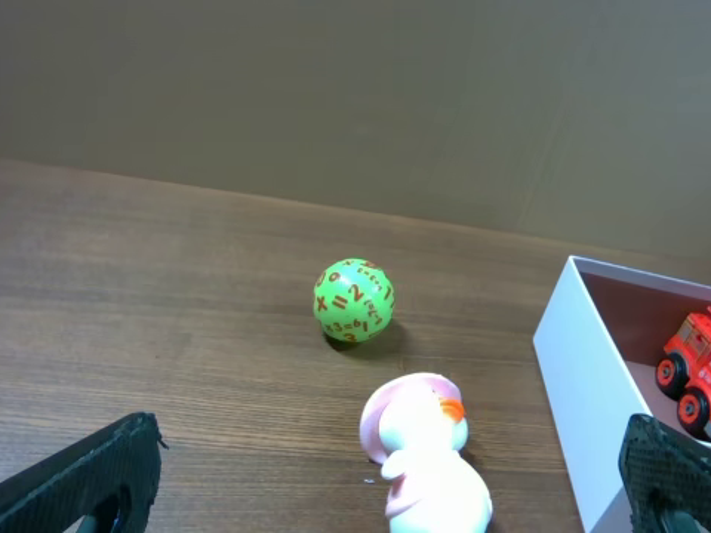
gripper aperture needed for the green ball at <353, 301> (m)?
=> around 0.060 m
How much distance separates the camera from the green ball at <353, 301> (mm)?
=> around 353 mm
